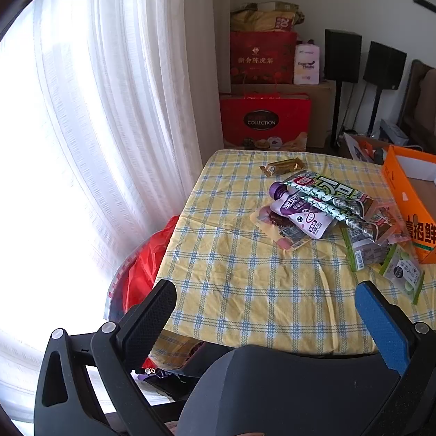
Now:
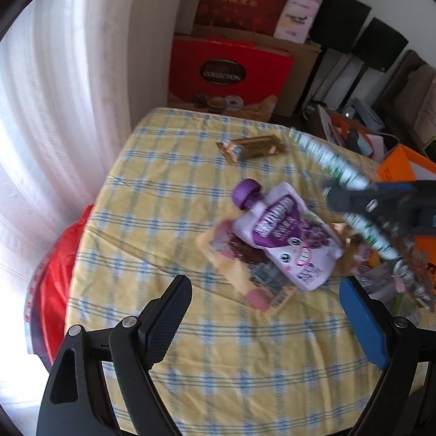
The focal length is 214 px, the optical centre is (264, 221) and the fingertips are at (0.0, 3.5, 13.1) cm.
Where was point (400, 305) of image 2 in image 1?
[393, 254]
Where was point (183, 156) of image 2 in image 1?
[239, 176]
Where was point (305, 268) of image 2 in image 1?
[311, 223]
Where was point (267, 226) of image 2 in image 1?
[289, 204]
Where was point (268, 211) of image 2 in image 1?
[290, 197]
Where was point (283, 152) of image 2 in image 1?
[303, 167]
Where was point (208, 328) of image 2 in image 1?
[253, 259]
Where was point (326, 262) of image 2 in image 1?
[325, 219]
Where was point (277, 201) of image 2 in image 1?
[296, 191]
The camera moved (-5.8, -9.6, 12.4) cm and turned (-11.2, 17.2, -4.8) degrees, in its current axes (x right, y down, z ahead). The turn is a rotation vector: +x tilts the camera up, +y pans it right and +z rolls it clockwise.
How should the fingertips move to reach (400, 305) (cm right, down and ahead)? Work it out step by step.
In image 1: (393, 254)
Lens distortion: too large to triangulate
Depth: about 19.5 cm
Right of the camera: about 15.5 cm
Down from the camera: about 9.6 cm
Offset = (right, down, depth) - fingertips = (15.5, 9.6, 19.5) - (0.0, 3.5, 13.1) = (15.5, 6.1, 6.4) cm
Between the fingers? no
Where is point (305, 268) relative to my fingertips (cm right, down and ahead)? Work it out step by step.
In image 1: (311, 223)
Lens distortion: small
With the camera's turn undone = (311, 223) rotated by (11.2, -17.2, 4.8) degrees = (248, 182)
Disparity in y = 182 - 268 = -86 px
Pixels from centre = 182 - 221 = -39 px
Depth = (focal length * move down - pixels from centre * move ahead) / disparity = (214 * (-9.6) - (-39) * 12.4) / (-86) = (-2054.4 - (-483.6)) / (-86) = -1570.8 / (-86) = 18.3 cm
Right of the camera = (x - centre x) * depth / focal length = (305 - 264) * 18.3 / 214 = 3.5 cm
Down from the camera = (y - centre y) * depth / focal length = (268 - 221) * 18.3 / 214 = 4.0 cm
Offset = (right, down, depth) - fingertips = (3.5, 4.0, 18.3) - (0.0, 3.5, 13.1) = (3.5, 0.5, 5.2) cm
Between the fingers? no
